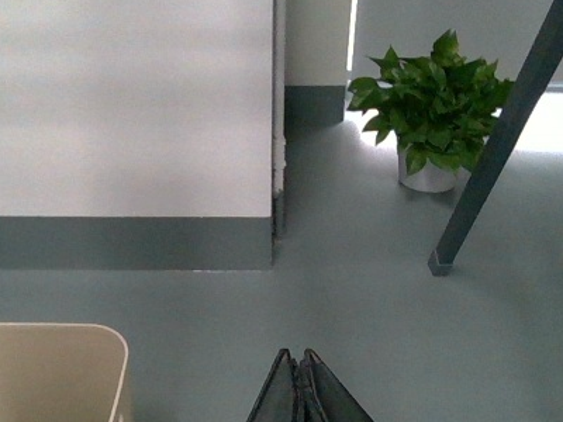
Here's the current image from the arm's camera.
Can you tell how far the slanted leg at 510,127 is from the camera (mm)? 807 mm, roughly.
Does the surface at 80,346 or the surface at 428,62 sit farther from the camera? Looks like the surface at 428,62.
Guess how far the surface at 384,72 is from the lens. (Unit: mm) Around 1444 mm.
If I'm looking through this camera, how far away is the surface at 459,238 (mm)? 1027 mm or so.
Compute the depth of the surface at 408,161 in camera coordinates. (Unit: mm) Estimated at 1338 mm.
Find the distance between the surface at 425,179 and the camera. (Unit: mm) Around 1430 mm.
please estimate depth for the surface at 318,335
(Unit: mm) Estimated at 937 mm.
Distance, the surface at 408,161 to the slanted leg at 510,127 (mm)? I'd say 532 mm.
